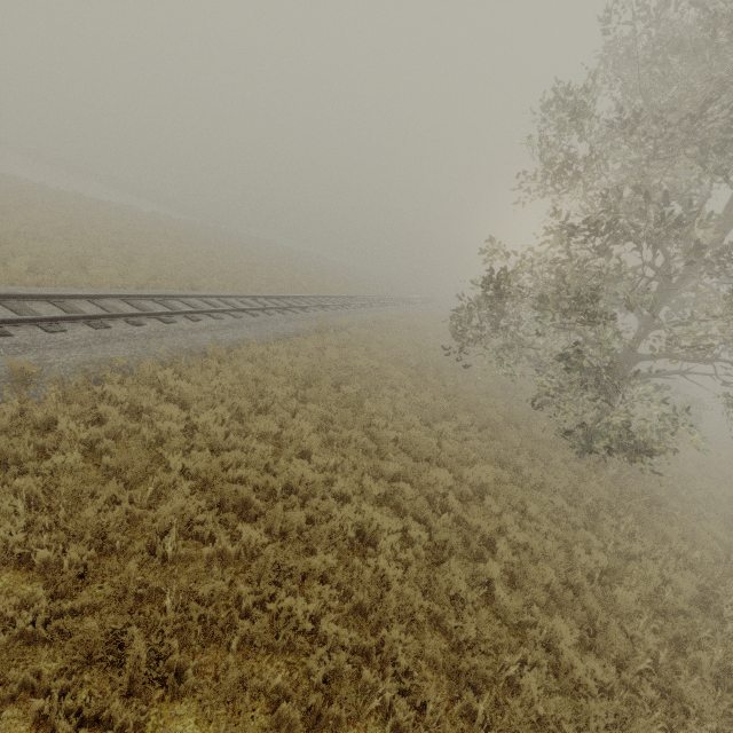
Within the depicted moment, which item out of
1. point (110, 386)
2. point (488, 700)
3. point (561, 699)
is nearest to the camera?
point (488, 700)

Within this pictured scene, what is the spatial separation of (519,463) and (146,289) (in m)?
15.9

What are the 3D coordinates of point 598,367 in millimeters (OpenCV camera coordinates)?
(7114, 18, 11242)

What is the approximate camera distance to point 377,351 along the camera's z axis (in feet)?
61.6

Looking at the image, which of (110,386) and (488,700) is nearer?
(488,700)

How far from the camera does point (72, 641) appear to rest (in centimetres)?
376

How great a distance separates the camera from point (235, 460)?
291 inches

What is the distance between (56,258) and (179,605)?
15.7 metres

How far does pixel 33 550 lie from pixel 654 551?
496 inches

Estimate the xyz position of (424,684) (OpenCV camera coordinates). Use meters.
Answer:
(0.71, 3.92, 4.52)

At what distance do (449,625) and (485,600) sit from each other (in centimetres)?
128

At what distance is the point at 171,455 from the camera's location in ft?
21.8

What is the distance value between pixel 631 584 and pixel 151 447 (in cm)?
1013

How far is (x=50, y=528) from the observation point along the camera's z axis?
5.14 m

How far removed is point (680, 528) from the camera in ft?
36.7

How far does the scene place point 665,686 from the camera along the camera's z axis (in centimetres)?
588

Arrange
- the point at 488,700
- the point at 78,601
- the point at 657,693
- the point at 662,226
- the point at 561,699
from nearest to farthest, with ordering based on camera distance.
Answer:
the point at 78,601, the point at 488,700, the point at 561,699, the point at 657,693, the point at 662,226

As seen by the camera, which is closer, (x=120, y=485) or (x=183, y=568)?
(x=183, y=568)

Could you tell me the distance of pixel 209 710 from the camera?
12.6ft

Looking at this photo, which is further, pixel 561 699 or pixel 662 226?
pixel 662 226

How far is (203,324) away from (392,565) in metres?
10.1

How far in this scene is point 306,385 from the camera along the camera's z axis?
12.3 metres

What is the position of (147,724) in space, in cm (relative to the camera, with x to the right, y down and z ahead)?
(-222, 363, 372)
